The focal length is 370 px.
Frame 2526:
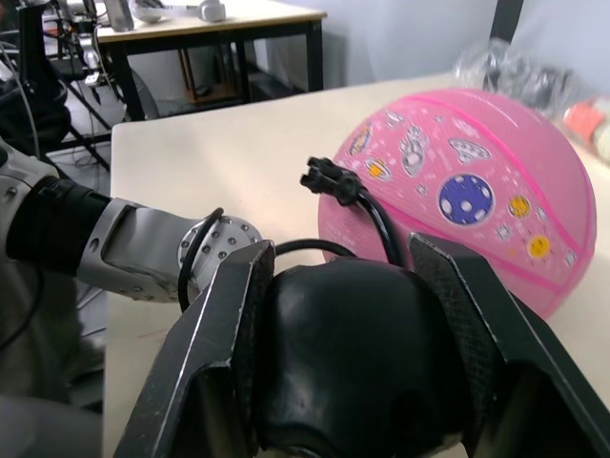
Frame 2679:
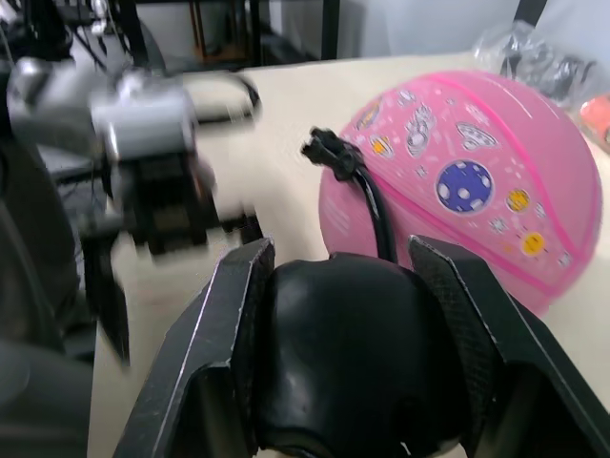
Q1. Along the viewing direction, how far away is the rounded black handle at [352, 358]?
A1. Roughly 6.5 centimeters.

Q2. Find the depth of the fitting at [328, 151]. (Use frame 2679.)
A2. Roughly 20.2 centimeters.

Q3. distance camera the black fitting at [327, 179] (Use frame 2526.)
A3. Roughly 20.4 centimeters.

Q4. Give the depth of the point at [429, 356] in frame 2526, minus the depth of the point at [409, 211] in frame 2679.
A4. -13.4 centimeters.

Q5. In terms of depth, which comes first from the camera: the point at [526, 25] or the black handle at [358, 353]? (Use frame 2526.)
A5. The black handle at [358, 353].

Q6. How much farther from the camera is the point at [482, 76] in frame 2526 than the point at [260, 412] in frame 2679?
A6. 62.2 centimeters.

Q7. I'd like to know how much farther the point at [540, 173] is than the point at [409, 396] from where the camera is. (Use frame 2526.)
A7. Roughly 13.2 centimeters.

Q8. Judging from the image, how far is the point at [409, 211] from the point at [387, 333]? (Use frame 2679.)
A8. Roughly 14.2 centimeters.

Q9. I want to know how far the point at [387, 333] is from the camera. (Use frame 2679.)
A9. Roughly 6.9 centimeters.

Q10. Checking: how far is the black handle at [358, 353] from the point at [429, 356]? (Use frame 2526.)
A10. Roughly 1.3 centimeters.

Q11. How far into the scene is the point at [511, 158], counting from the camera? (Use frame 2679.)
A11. Roughly 19.0 centimeters.

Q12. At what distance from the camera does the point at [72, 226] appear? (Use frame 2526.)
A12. Roughly 22.8 centimeters.

